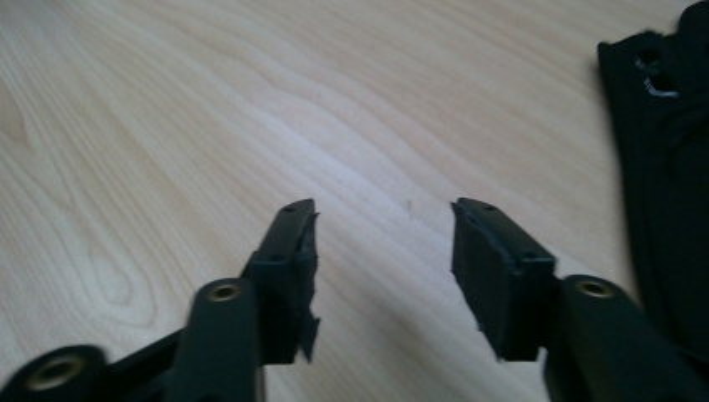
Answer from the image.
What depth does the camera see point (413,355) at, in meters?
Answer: 0.128
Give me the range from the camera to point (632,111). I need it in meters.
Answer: 0.169
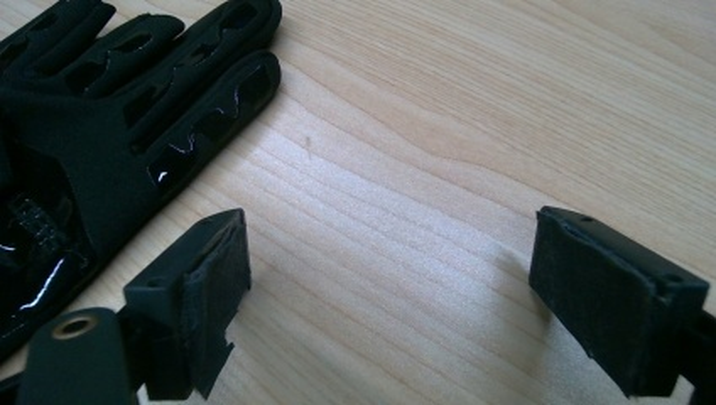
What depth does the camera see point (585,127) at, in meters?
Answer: 0.130
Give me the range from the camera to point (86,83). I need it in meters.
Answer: 0.121
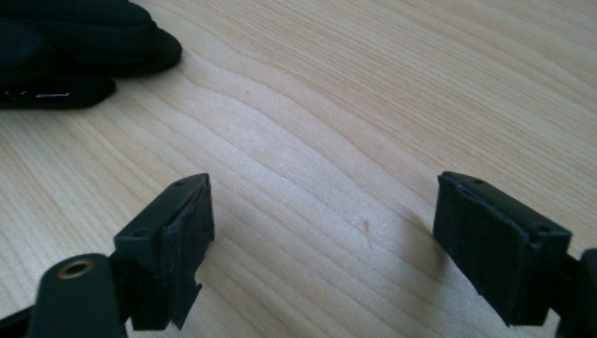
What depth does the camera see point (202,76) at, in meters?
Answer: 0.138
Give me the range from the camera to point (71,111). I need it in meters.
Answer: 0.126
